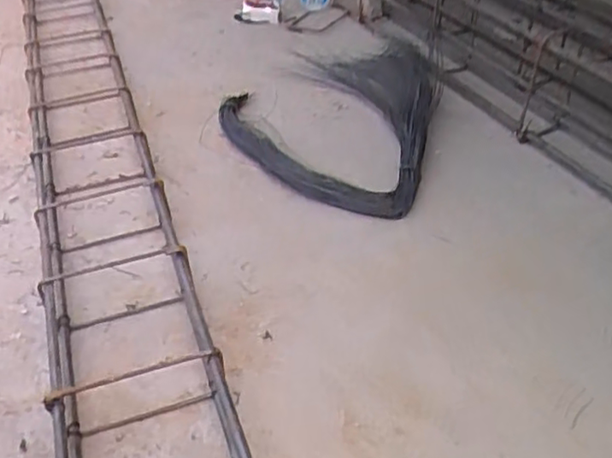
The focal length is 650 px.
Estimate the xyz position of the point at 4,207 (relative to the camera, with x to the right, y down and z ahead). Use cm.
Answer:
(-40.1, -2.9, 86.4)

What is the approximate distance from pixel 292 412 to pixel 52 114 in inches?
27.43

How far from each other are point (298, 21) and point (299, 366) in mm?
804

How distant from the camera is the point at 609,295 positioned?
2.206 ft

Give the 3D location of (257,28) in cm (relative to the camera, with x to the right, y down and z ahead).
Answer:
(-9.3, -38.6, 125.2)

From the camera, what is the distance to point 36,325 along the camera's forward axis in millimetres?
696

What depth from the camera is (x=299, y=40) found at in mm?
1216

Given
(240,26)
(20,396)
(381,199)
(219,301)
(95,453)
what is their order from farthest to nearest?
(240,26), (381,199), (219,301), (20,396), (95,453)

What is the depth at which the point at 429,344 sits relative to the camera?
2.066ft

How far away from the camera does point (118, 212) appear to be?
854 mm

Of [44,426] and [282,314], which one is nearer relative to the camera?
[44,426]

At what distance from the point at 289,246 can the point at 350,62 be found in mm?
459

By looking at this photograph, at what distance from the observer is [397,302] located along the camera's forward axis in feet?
2.24

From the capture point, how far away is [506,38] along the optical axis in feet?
3.74

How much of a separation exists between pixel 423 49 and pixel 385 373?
58.8 cm

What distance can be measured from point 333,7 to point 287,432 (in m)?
0.91

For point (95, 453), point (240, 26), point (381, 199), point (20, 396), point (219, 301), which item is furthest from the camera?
point (240, 26)

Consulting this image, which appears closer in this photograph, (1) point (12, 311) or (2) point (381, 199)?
(1) point (12, 311)

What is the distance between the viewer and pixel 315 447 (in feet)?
1.81

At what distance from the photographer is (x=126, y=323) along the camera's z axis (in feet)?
2.21

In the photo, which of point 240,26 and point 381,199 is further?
point 240,26

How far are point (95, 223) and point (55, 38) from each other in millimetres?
588

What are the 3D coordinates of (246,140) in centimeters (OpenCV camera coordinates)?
(-8.2, -12.2, 90.0)
